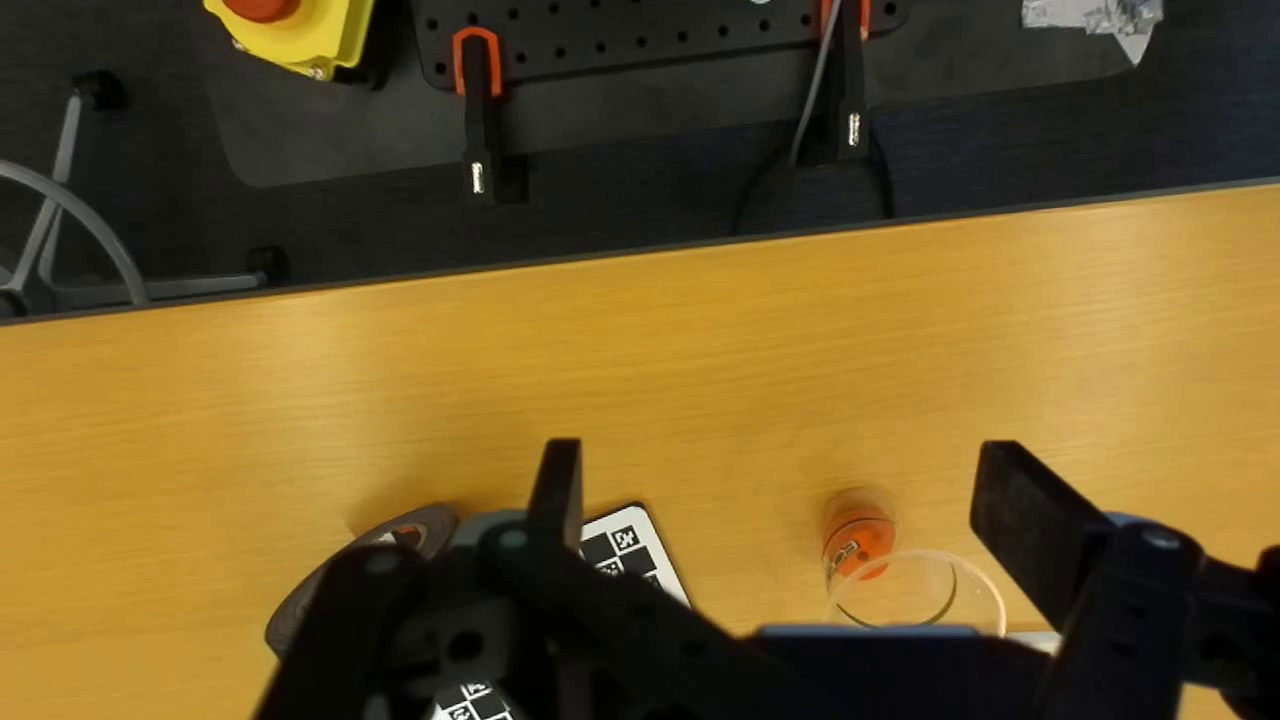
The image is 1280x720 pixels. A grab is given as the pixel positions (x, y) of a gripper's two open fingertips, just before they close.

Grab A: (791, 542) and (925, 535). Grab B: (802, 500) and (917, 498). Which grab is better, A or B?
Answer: A

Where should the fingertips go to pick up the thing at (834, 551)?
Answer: [[806, 564], [909, 550]]

